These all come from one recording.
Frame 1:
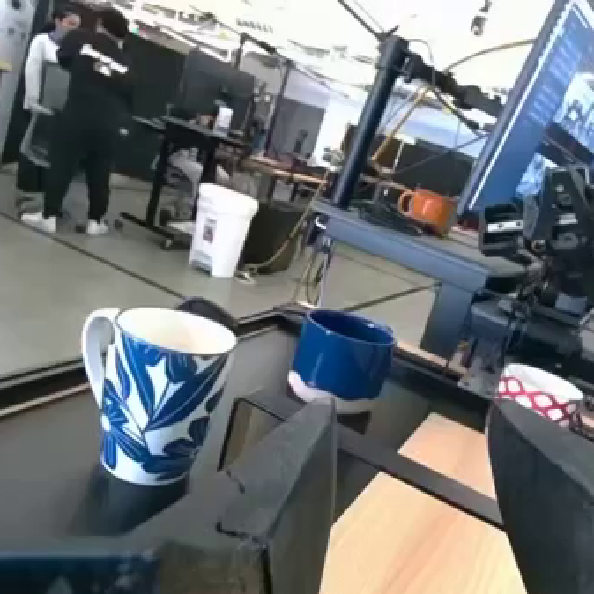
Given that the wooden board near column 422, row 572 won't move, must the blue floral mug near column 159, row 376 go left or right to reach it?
Right
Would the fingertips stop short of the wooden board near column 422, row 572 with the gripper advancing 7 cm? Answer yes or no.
Yes
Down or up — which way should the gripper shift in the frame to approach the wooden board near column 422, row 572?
Down
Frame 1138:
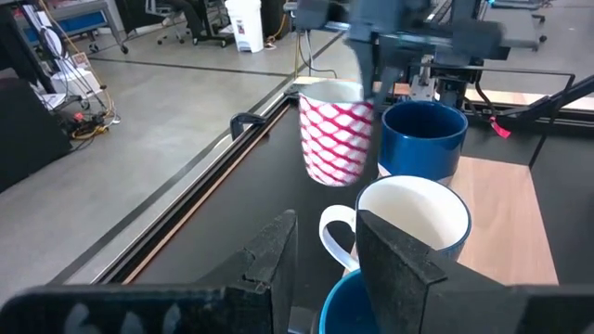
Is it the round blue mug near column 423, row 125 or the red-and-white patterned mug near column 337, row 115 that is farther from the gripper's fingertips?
The round blue mug
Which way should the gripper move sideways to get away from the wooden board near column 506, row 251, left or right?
Left
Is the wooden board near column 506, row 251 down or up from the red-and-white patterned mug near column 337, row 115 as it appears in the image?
Down
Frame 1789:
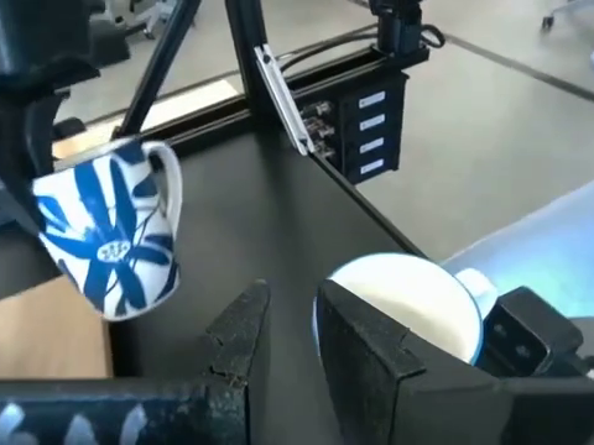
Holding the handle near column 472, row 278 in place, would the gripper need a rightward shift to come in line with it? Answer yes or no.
Yes
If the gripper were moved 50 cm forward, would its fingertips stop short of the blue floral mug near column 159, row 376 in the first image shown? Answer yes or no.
No
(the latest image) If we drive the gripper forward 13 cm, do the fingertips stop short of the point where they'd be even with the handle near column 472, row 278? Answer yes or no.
No
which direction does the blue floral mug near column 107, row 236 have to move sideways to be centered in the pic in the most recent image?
Right
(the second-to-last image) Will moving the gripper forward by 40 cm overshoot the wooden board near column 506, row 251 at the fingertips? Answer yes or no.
Yes
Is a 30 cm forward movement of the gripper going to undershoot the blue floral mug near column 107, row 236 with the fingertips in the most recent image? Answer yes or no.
No
